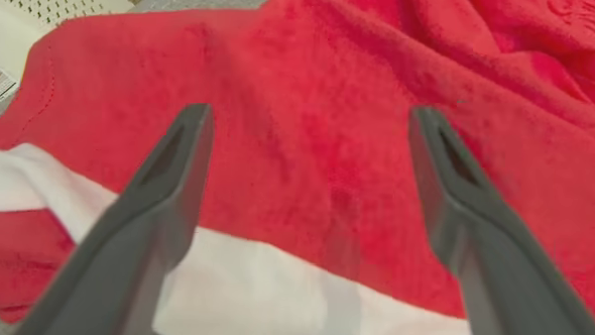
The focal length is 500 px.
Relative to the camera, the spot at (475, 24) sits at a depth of 5.8 in.
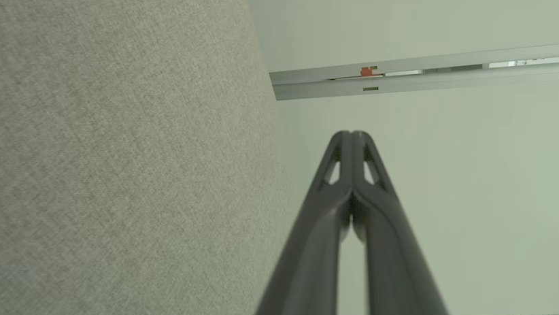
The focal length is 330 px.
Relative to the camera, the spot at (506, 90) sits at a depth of 25.8 in.
